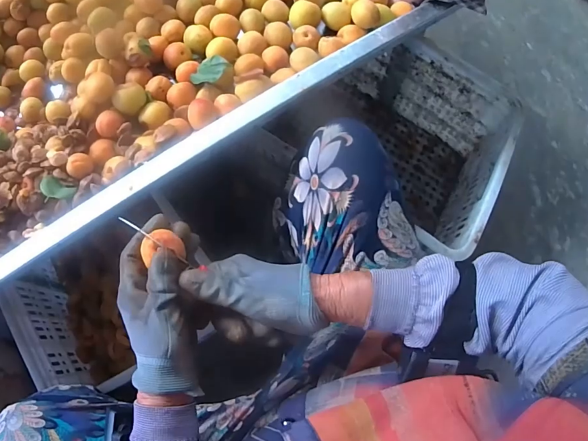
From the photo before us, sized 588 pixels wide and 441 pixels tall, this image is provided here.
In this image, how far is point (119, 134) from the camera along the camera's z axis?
0.425 metres

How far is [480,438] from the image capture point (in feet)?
0.658

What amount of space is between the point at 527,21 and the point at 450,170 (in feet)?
2.368

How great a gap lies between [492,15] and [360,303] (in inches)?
47.44

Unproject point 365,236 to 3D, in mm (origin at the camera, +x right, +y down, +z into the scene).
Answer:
(78, 18, 429)

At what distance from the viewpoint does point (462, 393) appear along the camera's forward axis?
0.241 meters

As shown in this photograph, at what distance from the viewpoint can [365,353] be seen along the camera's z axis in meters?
0.399

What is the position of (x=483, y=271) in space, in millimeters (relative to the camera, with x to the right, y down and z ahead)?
(161, 44, 306)

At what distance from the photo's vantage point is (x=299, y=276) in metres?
0.319

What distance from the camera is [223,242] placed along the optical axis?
0.890 m

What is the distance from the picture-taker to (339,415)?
27.9cm

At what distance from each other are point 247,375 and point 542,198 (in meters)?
0.874

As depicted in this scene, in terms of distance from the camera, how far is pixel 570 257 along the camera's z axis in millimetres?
917

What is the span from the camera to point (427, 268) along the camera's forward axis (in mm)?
320

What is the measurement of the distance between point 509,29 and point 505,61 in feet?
0.687

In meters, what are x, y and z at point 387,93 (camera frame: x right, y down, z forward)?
(0.232, -0.291, 0.897)
